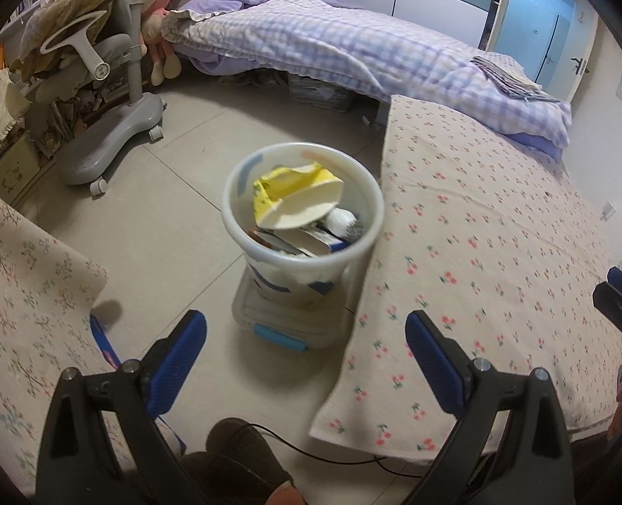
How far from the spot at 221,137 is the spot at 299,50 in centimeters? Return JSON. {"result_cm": 41.8}
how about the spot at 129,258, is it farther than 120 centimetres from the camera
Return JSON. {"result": false}
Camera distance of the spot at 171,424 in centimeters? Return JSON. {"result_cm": 36.4}
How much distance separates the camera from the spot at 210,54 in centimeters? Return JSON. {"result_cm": 78.6}
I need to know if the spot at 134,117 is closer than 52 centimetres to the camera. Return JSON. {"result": false}
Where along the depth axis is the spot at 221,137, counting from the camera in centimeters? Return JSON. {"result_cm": 80.1}
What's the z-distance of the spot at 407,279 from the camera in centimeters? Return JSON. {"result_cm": 22.2}
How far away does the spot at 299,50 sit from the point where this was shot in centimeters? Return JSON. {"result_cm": 58.6}
